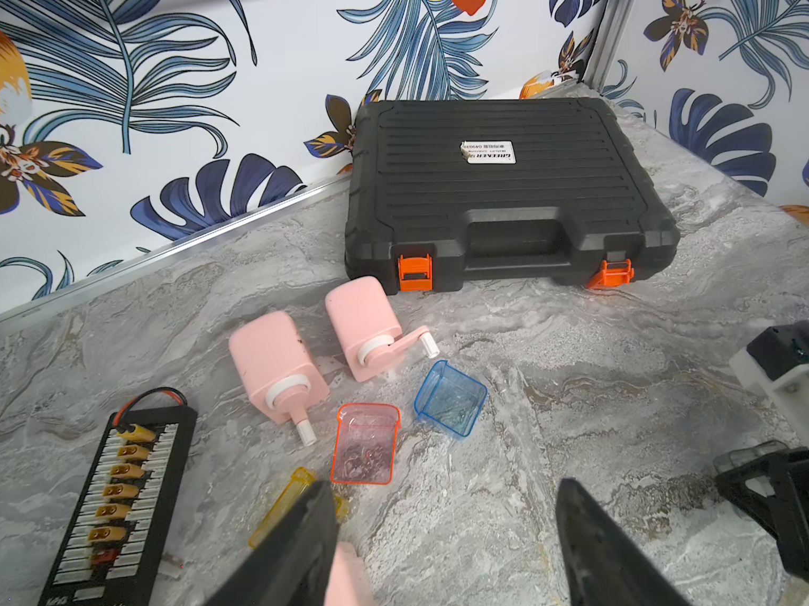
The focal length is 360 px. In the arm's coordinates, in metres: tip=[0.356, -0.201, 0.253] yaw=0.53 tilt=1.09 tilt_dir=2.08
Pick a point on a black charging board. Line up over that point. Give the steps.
Black charging board: pixel (103, 593)
Going straight down, the gripper lands at: (437, 549)
Error right in the picture ≈ -0.239 m
Error up in the picture ≈ -0.027 m
Picture right, in the arm's axes = (cos(yaw), sin(yaw)) = (cos(0.53), sin(0.53)) = (0.863, 0.506)
Picture up, in the arm's axes = (-sin(yaw), cos(yaw)) = (-0.506, 0.863)
Move = error right · picture right + error up · picture up = -0.239 · (0.863, 0.506) + (-0.027) · (-0.506, 0.863) = (-0.193, -0.144) m
New position = tip + move = (0.356, -0.201) + (-0.193, -0.144) = (0.163, -0.345) m
Distance to move = √((-0.193)² + (-0.144)²) = 0.241 m
Lined up before moving (within 0.02 m)? 0.241 ≥ 0.02, so no
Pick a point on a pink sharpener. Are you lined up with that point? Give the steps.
Pink sharpener: pixel (283, 381)
Going straight down, the gripper lands at: (437, 549)
Error right in the picture ≈ -0.126 m
Error up in the picture ≈ 0.102 m
Picture right, in the arm's axes = (cos(yaw), sin(yaw)) = (cos(0.53), sin(0.53)) = (0.863, 0.506)
Picture up, in the arm's axes = (-sin(yaw), cos(yaw)) = (-0.506, 0.863)
Move = error right · picture right + error up · picture up = -0.126 · (0.863, 0.506) + 0.102 · (-0.506, 0.863) = (-0.160, 0.024) m
New position = tip + move = (0.356, -0.201) + (-0.160, 0.024) = (0.196, -0.177) m
Distance to move = √((-0.160)² + 0.024²) = 0.162 m
Lined up (within 0.02 m)? 0.162 ≥ 0.02, so no
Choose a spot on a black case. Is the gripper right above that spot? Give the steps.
Black case: pixel (558, 212)
Going straight down, the gripper lands at: (437, 549)
Error right in the picture ≈ 0.128 m
Error up in the picture ≈ 0.287 m
Picture right, in the arm's axes = (cos(yaw), sin(yaw)) = (cos(0.53), sin(0.53)) = (0.863, 0.506)
Picture up, in the arm's axes = (-sin(yaw), cos(yaw)) = (-0.506, 0.863)
Move = error right · picture right + error up · picture up = 0.128 · (0.863, 0.506) + 0.287 · (-0.506, 0.863) = (-0.035, 0.312) m
New position = tip + move = (0.356, -0.201) + (-0.035, 0.312) = (0.321, 0.111) m
Distance to move = √((-0.035)² + 0.312²) = 0.314 m
Lined up (within 0.02 m)? 0.314 ≥ 0.02, so no
